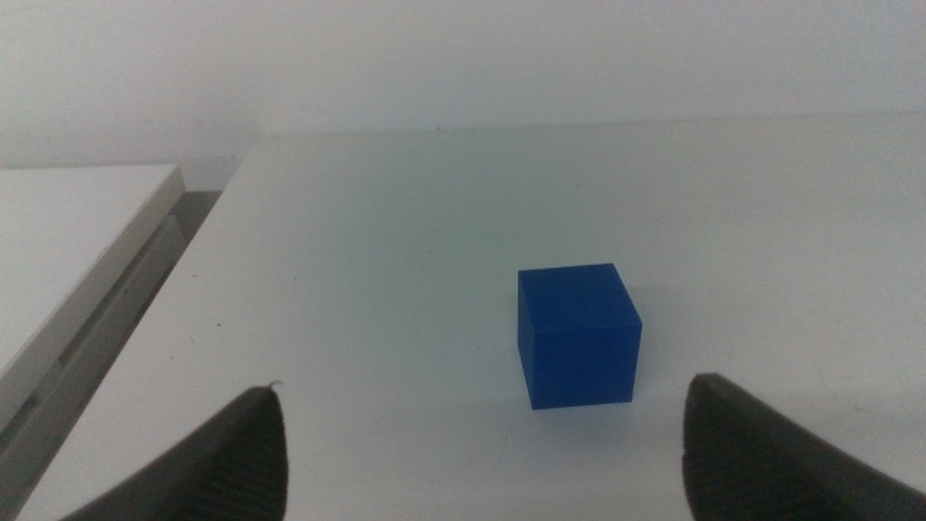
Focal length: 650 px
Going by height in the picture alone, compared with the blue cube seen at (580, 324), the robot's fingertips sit lower.
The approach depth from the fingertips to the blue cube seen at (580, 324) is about 0.163 metres.
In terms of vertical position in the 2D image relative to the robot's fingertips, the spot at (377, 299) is further up.
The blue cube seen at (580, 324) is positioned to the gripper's right.
